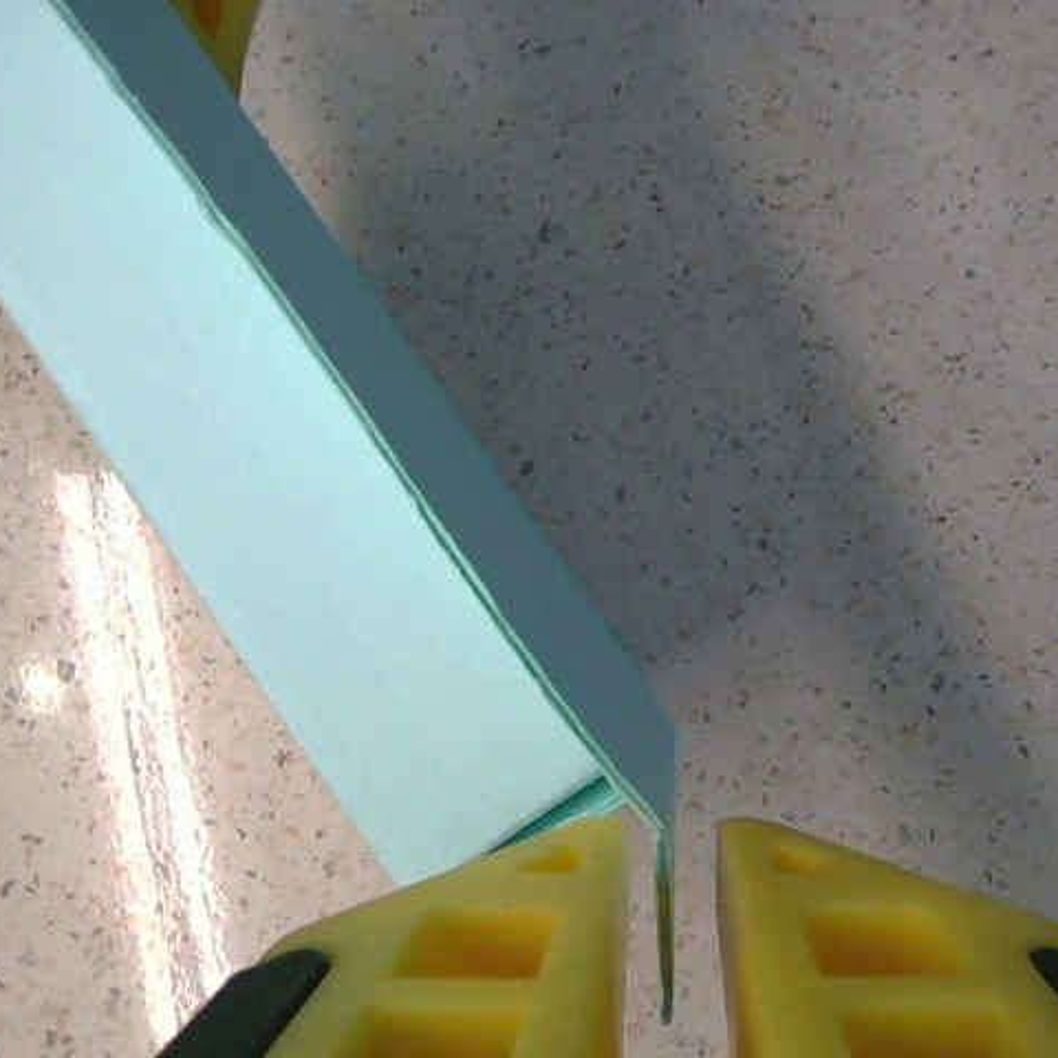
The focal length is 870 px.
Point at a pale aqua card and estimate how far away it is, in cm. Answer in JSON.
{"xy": [389, 594], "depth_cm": 10.6}
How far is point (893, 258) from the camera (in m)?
0.256
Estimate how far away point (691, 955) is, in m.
0.210
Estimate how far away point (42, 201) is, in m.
0.111
